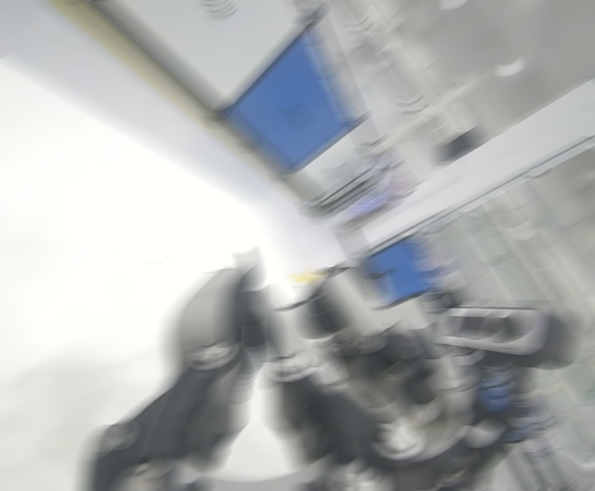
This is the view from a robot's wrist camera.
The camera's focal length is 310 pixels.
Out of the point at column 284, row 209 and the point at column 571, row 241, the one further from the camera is the point at column 571, row 241.
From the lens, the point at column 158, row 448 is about 6 cm away.
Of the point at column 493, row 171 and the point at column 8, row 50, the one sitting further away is the point at column 493, row 171.
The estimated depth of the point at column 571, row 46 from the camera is 323 cm.
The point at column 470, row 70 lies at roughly 437 cm from the camera.
